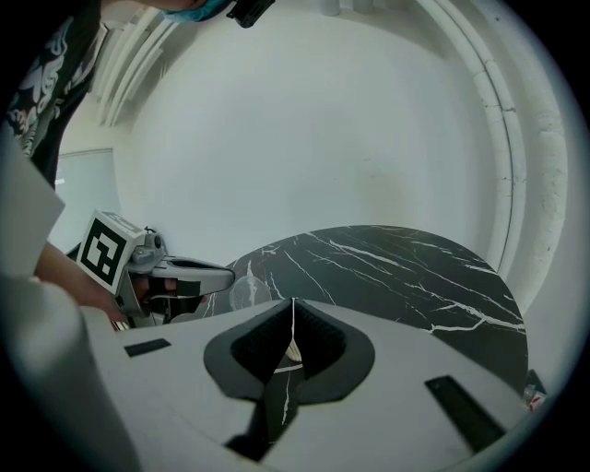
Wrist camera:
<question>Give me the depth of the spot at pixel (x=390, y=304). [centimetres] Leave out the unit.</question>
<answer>19.3</answer>
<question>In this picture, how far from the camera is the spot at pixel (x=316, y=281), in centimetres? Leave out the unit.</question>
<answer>31.2</answer>
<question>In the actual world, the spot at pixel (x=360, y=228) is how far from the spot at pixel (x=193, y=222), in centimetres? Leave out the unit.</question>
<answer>109.6</answer>
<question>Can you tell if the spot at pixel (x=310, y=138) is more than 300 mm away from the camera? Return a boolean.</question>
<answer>true</answer>
